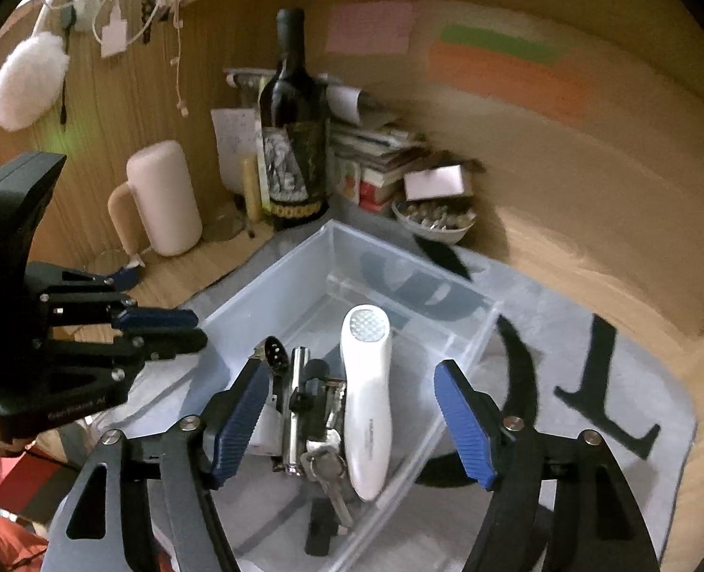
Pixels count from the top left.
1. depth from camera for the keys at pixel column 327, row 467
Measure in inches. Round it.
Estimated at 7 in.
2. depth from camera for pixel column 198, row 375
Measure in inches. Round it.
Estimated at 9 in.
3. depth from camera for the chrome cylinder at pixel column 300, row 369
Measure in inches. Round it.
Estimated at 9 in.
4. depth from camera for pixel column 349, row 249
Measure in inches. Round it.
Estimated at 10 in.
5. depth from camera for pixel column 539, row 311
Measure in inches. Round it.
Estimated at 11 in.
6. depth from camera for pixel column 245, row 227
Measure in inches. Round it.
Estimated at 16 in.
